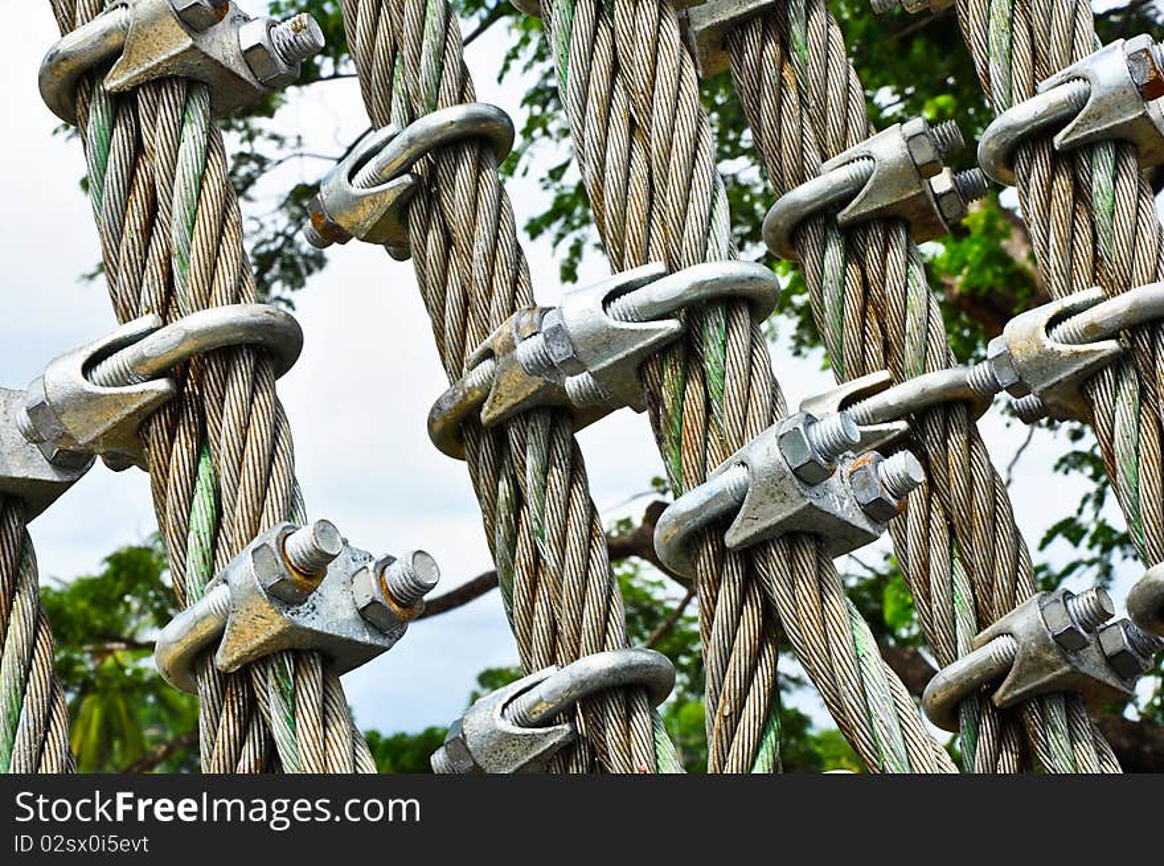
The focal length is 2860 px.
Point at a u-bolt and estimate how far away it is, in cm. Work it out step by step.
Position in the image: (203, 341)
Edge pixels: (89, 370), (298, 323)
Size in the image = sqrt((298 - 89)^2 + (370 - 323)^2) = 214 px
Actual size: about 7.0 cm
Depth = focal length * actual size / size in the image = 2860 * 7.0 / 214 = 93.6 cm
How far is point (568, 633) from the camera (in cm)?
95.1
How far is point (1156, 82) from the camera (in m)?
1.028
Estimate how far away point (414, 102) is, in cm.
105.0
